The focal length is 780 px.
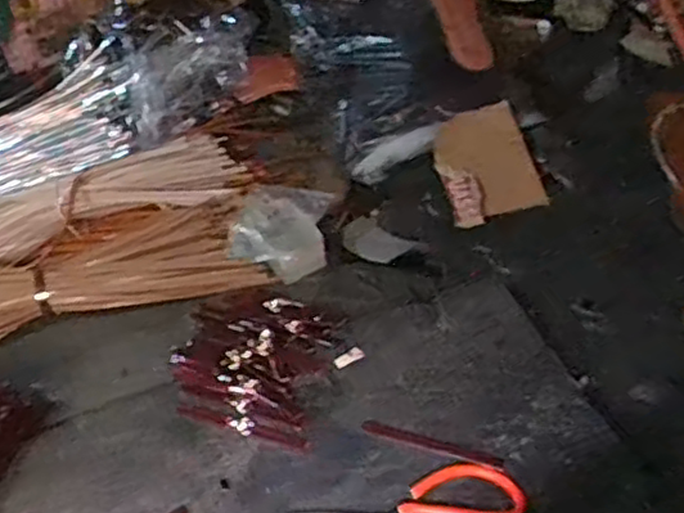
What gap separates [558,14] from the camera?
4.158 feet

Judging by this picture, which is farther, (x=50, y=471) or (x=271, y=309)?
(x=271, y=309)

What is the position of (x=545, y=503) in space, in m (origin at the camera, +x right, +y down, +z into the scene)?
(0.183, 0.230, 0.754)

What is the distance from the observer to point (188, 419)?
2.628 ft

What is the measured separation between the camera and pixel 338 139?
1.140m

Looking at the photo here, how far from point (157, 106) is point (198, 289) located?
31.0cm

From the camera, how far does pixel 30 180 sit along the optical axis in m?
1.013

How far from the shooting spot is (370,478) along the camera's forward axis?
2.507ft

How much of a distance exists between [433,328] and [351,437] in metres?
0.159

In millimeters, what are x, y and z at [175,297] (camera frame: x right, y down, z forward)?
(-211, 52, 948)

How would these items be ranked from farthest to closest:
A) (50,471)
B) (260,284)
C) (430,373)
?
(260,284) > (430,373) > (50,471)

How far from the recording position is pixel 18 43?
50.30 inches

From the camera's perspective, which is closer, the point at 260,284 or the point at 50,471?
the point at 50,471

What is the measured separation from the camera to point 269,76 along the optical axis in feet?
3.936

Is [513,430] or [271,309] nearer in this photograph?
[513,430]

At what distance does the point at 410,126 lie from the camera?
1085 millimetres

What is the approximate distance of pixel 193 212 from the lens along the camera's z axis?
3.341 ft

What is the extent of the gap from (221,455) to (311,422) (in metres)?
0.099

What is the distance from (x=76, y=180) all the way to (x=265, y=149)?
312 mm

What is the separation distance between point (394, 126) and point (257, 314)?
13.98 inches

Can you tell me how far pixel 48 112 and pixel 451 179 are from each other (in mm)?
606

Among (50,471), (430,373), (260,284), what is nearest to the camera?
(50,471)

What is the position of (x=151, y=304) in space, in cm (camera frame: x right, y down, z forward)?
(-24.2, 6.0, 94.8)
